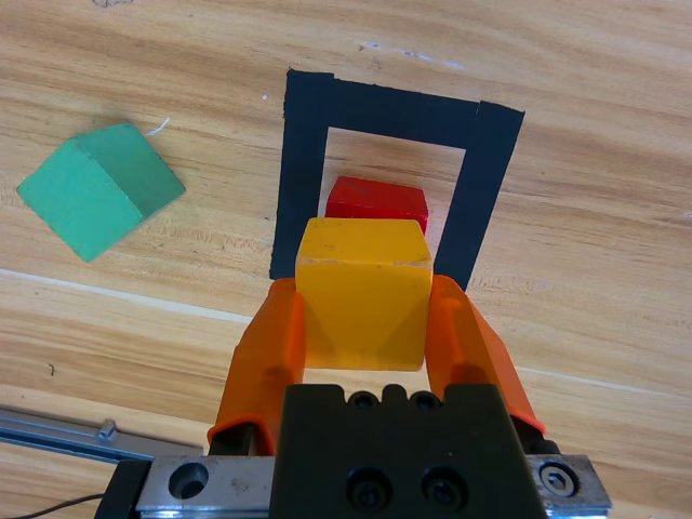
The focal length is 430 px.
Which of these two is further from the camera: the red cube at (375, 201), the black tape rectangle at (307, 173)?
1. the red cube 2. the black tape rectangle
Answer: 2. the black tape rectangle
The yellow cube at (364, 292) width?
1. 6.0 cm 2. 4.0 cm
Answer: 2. 4.0 cm
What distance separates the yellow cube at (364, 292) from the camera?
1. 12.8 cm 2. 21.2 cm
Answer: 1. 12.8 cm
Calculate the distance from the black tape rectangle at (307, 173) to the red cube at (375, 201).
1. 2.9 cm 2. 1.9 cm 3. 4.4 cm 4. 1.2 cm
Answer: 3. 4.4 cm
